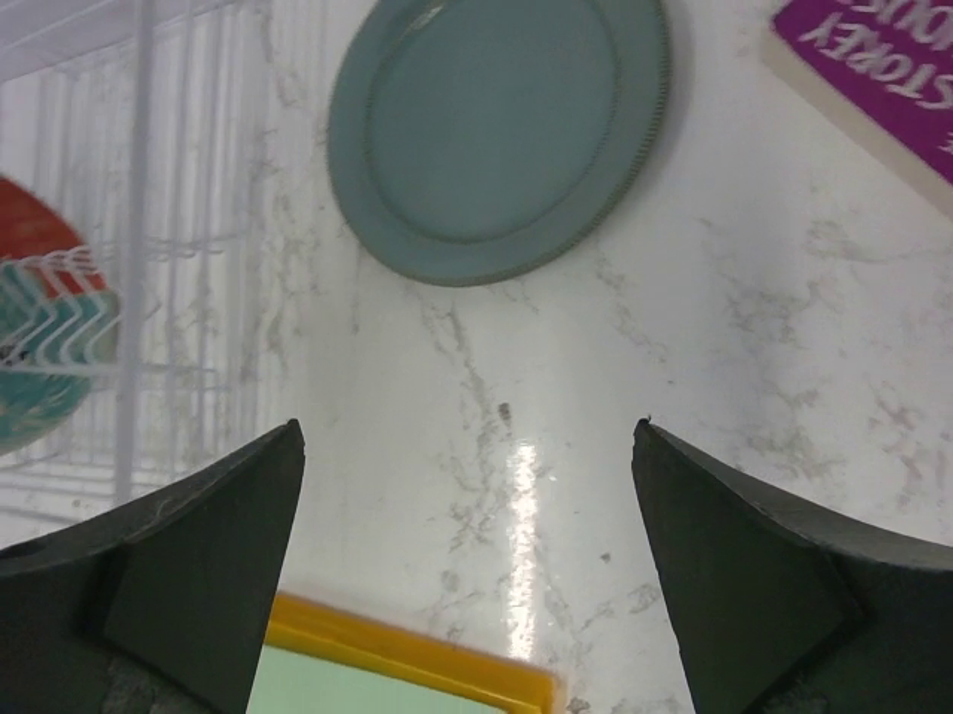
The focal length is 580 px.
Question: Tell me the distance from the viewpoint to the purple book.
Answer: about 25.0 centimeters

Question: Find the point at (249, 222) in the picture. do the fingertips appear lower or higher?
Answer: lower

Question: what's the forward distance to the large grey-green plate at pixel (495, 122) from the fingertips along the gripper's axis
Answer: about 25.1 centimeters

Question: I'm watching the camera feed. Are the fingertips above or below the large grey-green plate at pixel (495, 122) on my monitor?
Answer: below

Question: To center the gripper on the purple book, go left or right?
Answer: right

